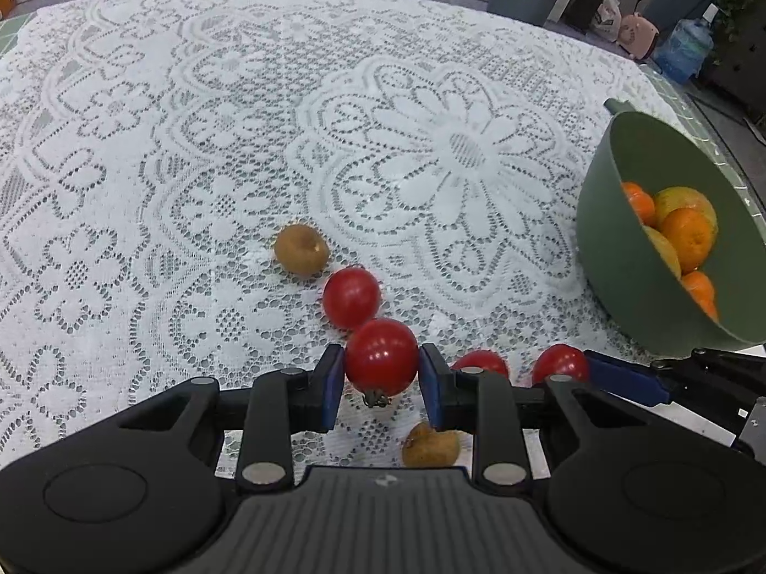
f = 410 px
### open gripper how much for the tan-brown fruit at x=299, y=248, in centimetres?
2.9 cm

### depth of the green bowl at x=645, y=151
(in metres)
Maybe 0.289 m.

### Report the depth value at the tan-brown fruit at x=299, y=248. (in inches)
The tan-brown fruit at x=299, y=248 sits about 8.0 in away.

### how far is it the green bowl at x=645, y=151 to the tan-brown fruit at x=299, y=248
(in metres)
Estimated: 0.289 m.

